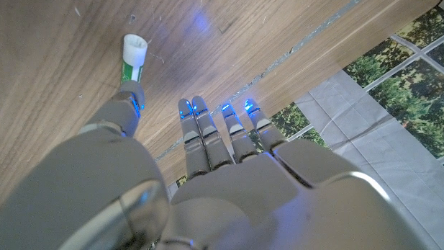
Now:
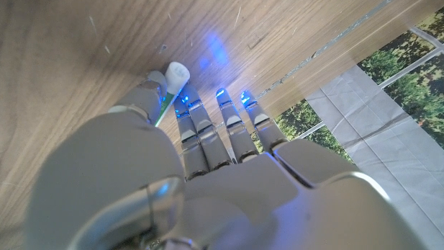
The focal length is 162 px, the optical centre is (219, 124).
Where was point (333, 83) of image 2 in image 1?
[321, 87]
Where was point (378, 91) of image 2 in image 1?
[363, 94]
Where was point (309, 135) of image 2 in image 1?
[299, 137]
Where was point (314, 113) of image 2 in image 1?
[303, 116]
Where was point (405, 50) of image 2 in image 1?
[387, 56]
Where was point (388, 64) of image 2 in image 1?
[371, 68]
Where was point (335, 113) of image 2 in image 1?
[323, 116]
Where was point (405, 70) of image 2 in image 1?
[387, 74]
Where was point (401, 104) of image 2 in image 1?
[385, 106]
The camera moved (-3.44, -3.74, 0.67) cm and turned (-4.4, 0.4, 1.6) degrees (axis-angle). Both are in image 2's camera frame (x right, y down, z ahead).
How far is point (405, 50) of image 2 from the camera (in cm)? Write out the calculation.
In image 1: (387, 56)
Lens distortion: small, but non-square pixels can throw off triangulation
Depth by eye ~ 39.6 cm
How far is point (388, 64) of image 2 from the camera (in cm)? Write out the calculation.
In image 1: (371, 68)
Lens distortion: small, but non-square pixels can throw off triangulation
Depth by eye ~ 41.1 cm
